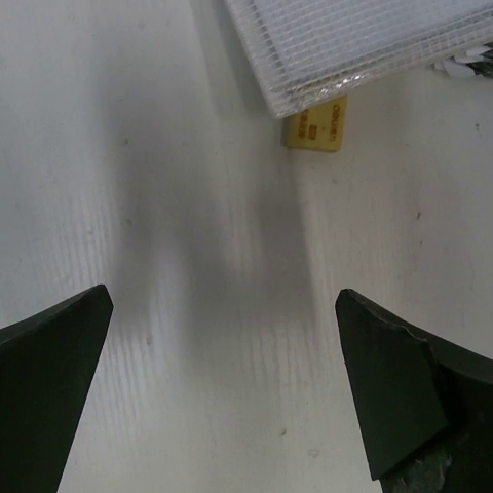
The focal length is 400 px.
What is the remaining forward travel for the fingers to reach the small yellow tag located at column 316, row 128? In millimeters, please. Answer in a sentence. That'd be 60 millimeters.
Does the small yellow tag located at column 316, row 128 appear on the left or right relative to the tool tip? Tell me briefly. Right, judging by the image.
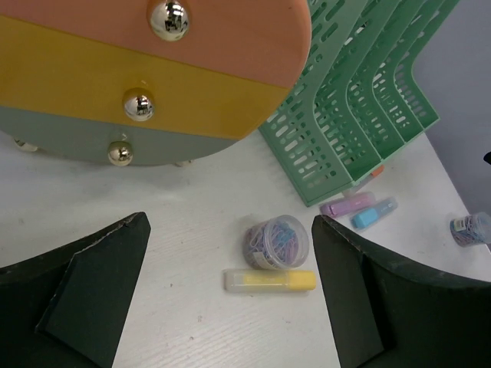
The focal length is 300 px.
What is the remaining forward travel for the fingers to reach the yellow highlighter? In millimeters, please. Answer in a sentence. That'd be 56 millimeters.
Does the yellow highlighter appear on the left or right relative to the tool tip? Tell me briefly. Right, judging by the image.
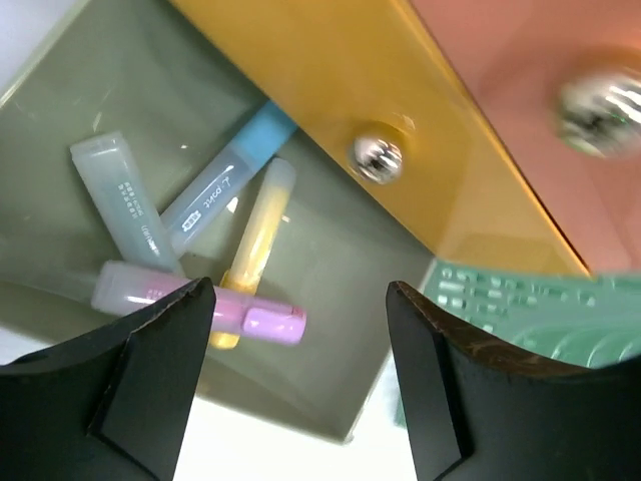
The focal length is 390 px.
What is the remaining forward travel for the fingers to reach the open grey-green drawer located at column 100, row 90? In millimeters, please. Answer in a sentence. That'd be 79 millimeters.
Does the open grey-green drawer located at column 100, row 90 appear on the left or right relative to the tool tip? Tell me briefly. Left, judging by the image.
